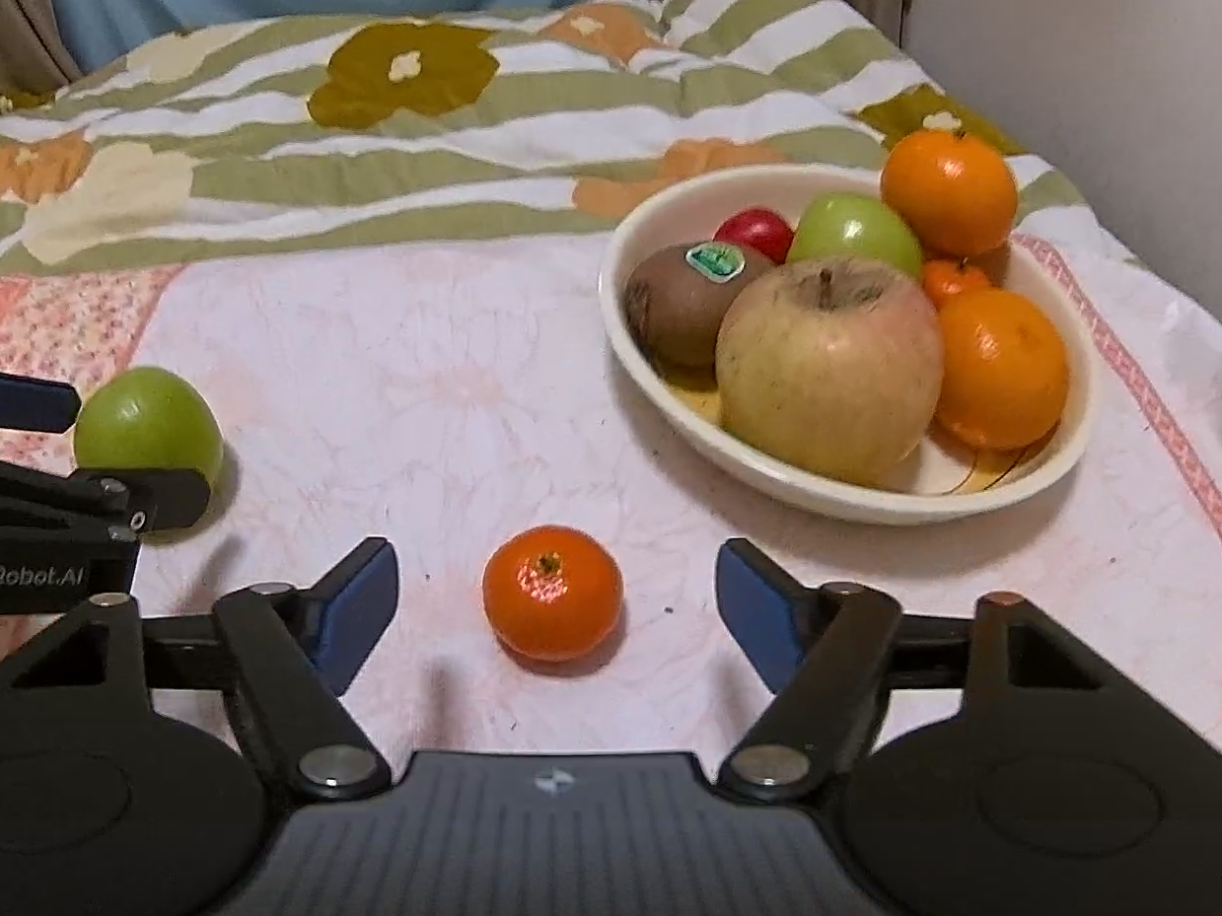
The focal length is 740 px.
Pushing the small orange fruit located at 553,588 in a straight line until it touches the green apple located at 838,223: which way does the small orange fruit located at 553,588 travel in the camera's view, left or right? right
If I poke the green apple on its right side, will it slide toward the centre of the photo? yes
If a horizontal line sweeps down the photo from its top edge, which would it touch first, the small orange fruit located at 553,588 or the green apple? the green apple
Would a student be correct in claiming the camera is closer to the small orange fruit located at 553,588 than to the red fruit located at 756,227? yes
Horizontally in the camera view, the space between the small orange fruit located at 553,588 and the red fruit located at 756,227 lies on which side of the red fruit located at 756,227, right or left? left
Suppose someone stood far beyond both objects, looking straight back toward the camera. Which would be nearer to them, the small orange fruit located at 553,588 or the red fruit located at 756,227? the red fruit
